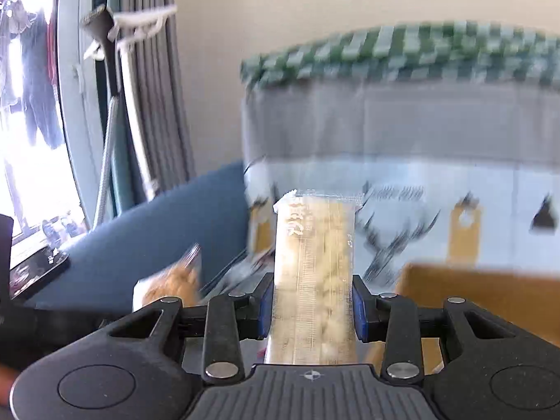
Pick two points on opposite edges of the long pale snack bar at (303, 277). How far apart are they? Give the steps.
Physical size: about 3.3 cm
Edges: (274, 276), (351, 279)
Size in the image = sqrt((351 - 274)^2 + (279 - 276)^2) = 77 px
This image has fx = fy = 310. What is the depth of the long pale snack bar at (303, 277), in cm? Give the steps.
Depth = focal length * physical size / size in the image = 310 * 3.3 / 77 = 13.3 cm
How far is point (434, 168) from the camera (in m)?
0.566
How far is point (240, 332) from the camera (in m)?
0.090
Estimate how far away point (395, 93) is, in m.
0.577
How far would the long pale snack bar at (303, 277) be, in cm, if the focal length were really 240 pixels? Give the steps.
Depth = focal length * physical size / size in the image = 240 * 3.3 / 77 = 10.3 cm
